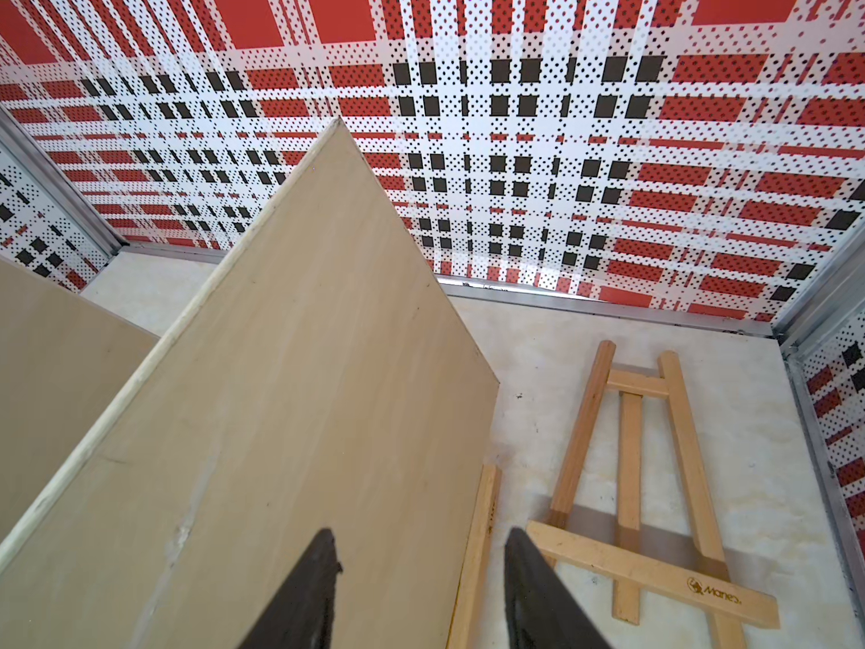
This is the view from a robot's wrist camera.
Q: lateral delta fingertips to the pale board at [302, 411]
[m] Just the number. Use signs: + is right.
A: -0.063
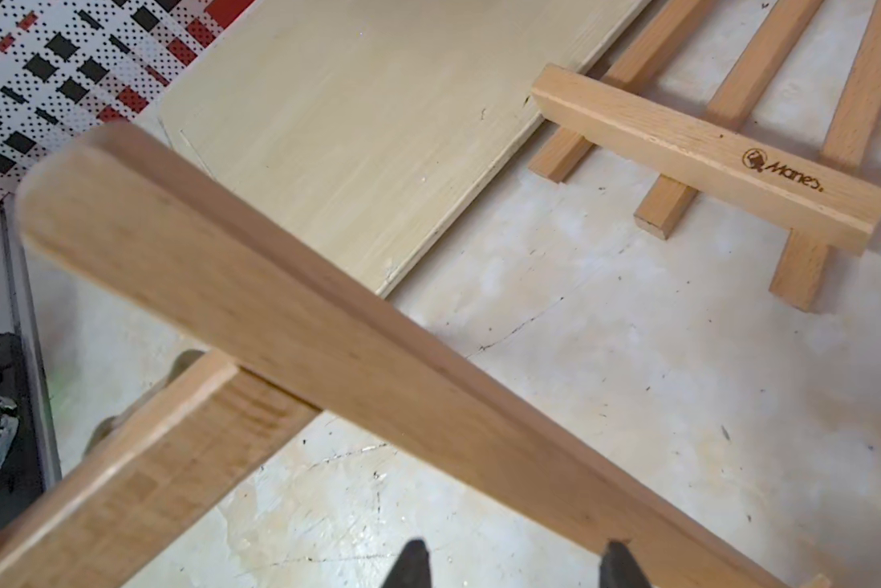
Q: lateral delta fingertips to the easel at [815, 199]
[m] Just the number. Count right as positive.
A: 0.136
